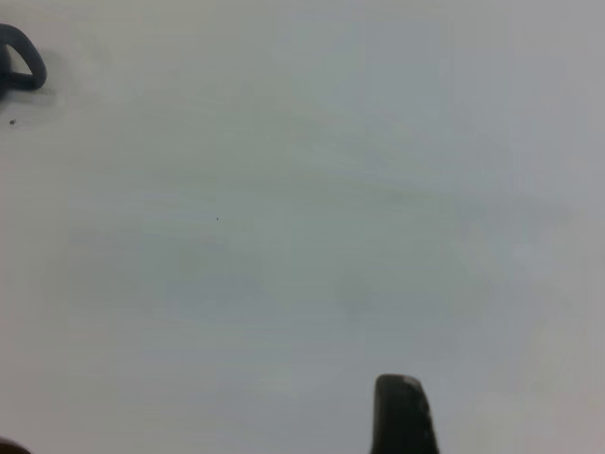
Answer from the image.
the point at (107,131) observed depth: 0.556 m.
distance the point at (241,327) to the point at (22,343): 0.146 m.
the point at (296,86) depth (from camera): 0.588 m.
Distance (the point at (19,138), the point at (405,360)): 0.338 m.
